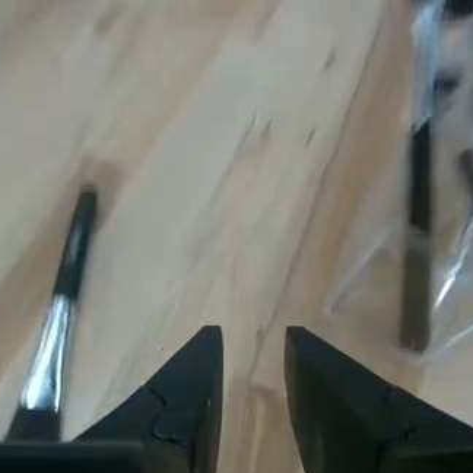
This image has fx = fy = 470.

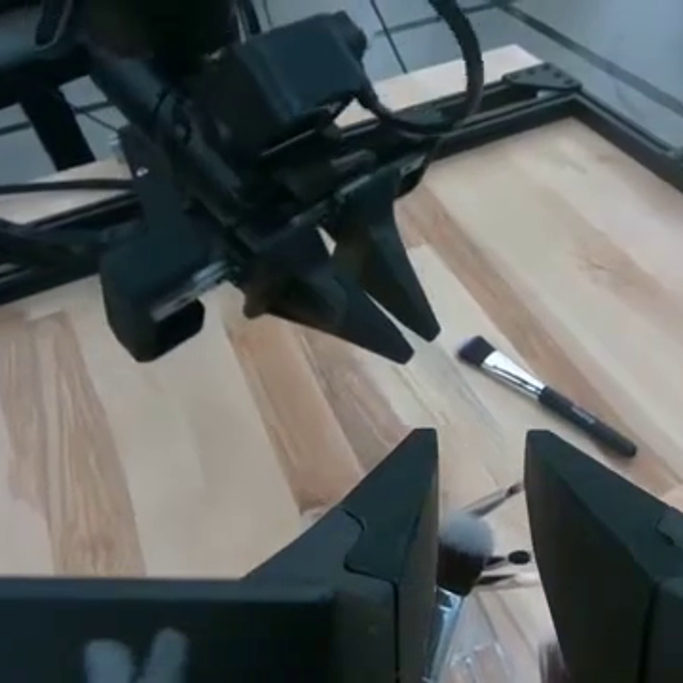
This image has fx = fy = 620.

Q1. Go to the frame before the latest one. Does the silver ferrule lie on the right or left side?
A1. left

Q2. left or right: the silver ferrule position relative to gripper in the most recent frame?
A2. right

